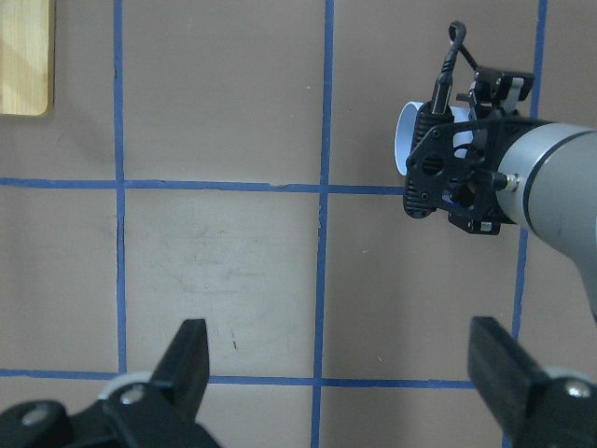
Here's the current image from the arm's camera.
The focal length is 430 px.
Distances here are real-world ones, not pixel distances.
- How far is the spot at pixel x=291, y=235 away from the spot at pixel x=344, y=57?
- 8.5 inches
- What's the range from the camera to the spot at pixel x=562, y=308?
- 20.5 inches
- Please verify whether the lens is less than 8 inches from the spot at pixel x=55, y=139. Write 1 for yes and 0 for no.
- 0
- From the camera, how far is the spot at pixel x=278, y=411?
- 20.6 inches
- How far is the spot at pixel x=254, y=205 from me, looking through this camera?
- 20.2 inches
